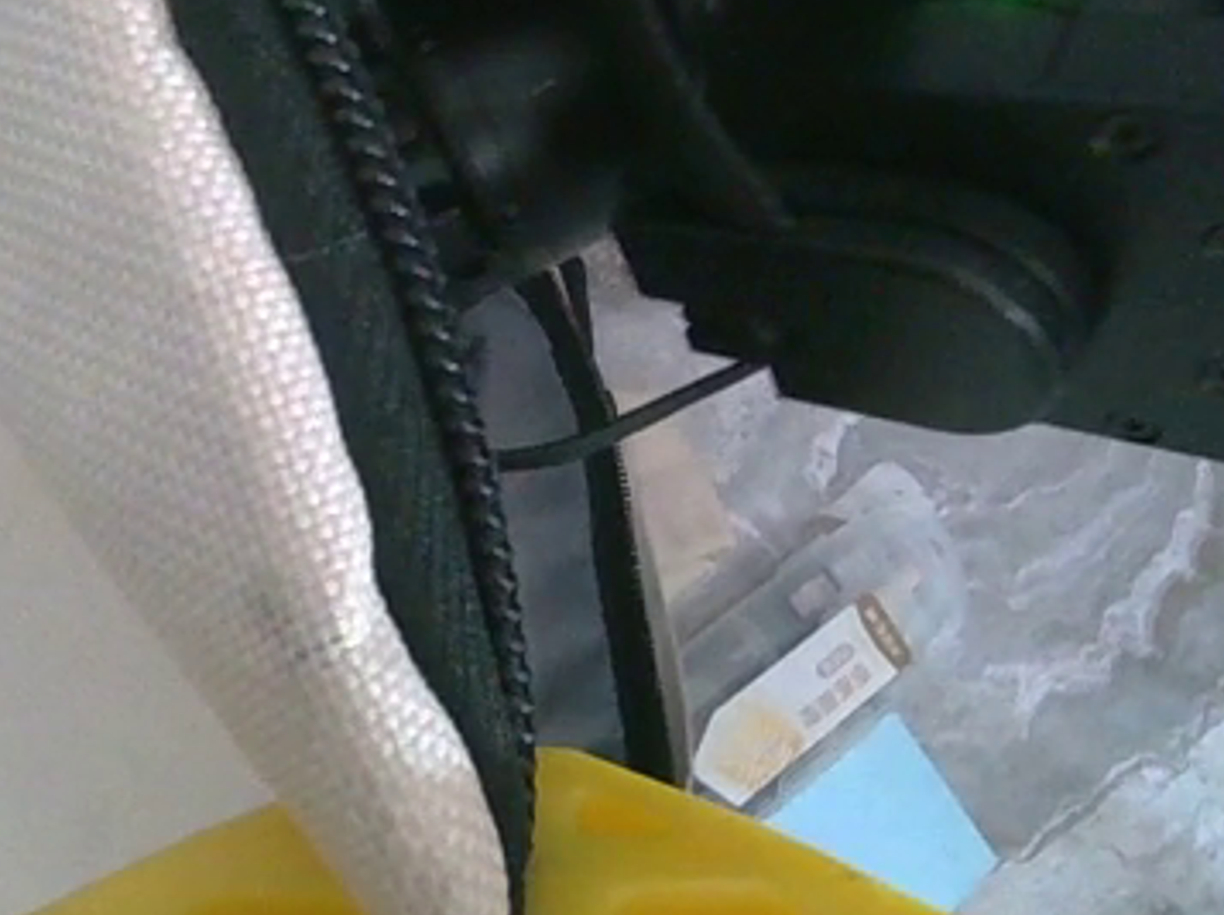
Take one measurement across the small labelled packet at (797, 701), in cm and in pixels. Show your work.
True size ≈ 2.4 cm
Endpoints: (767, 669), (827, 734)
Size in pixels = sqrt((827 - 767)^2 + (734 - 669)^2) = 88 px
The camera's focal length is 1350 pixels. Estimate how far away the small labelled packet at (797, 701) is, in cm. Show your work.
Depth = focal length * true size / size in pixels = 1350 * 2.4 / 88 = 36.8 cm
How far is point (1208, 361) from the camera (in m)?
0.152
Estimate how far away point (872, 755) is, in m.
0.361
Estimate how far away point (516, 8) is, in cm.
16.7
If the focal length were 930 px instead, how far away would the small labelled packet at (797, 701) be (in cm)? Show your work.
Depth = focal length * true size / size in pixels = 930 * 2.4 / 88 = 25.4 cm
